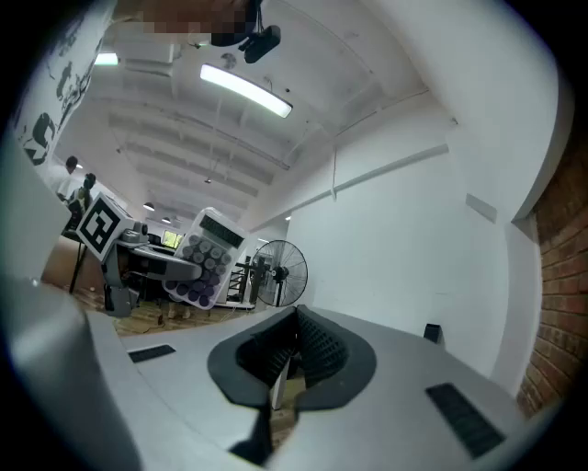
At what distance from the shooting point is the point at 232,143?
2.812 meters

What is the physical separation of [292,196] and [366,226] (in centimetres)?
171.8

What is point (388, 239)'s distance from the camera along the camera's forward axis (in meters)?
1.036

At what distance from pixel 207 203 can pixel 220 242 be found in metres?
6.862

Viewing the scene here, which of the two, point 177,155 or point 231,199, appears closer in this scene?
point 177,155

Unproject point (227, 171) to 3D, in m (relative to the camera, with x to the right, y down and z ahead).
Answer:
(-2.132, -1.980, 3.903)

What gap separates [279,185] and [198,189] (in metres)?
3.952

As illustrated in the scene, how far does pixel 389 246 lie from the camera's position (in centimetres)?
101.0

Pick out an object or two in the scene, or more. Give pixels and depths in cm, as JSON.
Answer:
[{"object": "calculator", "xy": [207, 258], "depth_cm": 19.9}]

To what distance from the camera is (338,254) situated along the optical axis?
4.706 ft

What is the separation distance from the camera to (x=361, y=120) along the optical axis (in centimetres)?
155.9

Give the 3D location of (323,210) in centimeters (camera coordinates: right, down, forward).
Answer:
(39.2, -33.1, 185.6)

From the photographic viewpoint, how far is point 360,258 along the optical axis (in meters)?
1.199

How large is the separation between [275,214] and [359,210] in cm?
208.7

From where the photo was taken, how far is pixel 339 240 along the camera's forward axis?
147.7 cm

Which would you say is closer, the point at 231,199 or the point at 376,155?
the point at 376,155

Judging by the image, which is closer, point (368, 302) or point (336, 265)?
point (368, 302)

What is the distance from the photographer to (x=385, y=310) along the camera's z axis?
86.7cm
